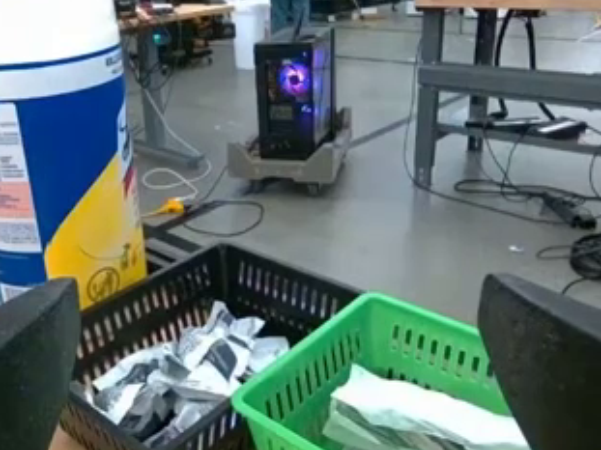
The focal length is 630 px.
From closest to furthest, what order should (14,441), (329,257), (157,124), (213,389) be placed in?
(14,441), (213,389), (329,257), (157,124)

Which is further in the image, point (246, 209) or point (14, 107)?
point (246, 209)

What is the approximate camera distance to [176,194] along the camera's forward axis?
268.5cm

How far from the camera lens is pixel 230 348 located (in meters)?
0.352

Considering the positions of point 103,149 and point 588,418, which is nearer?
point 588,418

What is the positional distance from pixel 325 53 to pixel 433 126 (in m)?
0.553

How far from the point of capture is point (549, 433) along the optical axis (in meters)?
0.094

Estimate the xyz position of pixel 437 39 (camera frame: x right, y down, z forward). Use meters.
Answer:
(0.505, -0.699, 2.395)

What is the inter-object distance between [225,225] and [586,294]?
1272mm

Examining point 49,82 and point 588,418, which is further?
point 49,82

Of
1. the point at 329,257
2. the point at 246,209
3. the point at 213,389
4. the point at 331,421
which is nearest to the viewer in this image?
the point at 331,421

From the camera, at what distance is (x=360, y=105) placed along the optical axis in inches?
140.64

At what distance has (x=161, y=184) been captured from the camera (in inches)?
109.55

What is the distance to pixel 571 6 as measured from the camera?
187.5cm

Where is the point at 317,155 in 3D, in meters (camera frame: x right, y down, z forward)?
(0.061, -0.285, 2.561)

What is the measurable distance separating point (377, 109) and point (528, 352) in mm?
3524

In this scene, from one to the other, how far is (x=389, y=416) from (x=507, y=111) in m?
2.999

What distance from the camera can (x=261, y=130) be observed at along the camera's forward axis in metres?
2.551

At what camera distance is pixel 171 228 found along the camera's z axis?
246.8cm

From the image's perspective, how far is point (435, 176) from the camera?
9.744ft

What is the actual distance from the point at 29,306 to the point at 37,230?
0.937ft

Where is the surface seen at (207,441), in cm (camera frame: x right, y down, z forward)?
(-4.1, 9.4, 27.3)

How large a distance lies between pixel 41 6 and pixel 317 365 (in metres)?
0.230
